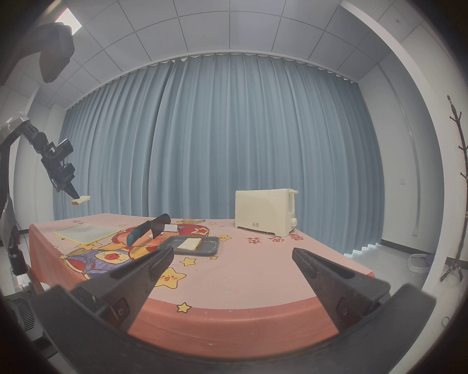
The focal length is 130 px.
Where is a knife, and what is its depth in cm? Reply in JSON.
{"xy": [156, 225], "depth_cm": 38.8}
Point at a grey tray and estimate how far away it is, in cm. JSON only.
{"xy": [210, 243], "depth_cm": 35.4}
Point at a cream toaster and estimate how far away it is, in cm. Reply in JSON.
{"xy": [267, 210], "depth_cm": 42.8}
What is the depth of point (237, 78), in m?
1.285
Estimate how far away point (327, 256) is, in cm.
23.1
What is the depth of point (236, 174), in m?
1.217
